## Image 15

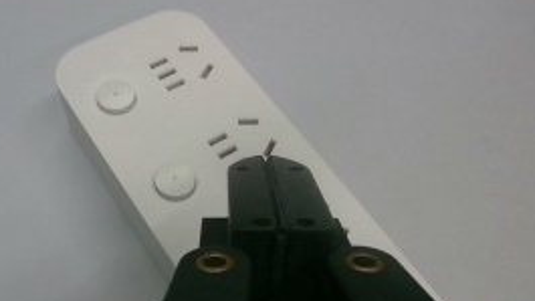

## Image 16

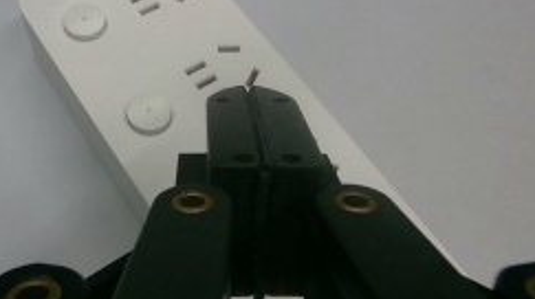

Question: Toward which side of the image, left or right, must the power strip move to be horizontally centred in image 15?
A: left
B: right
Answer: B

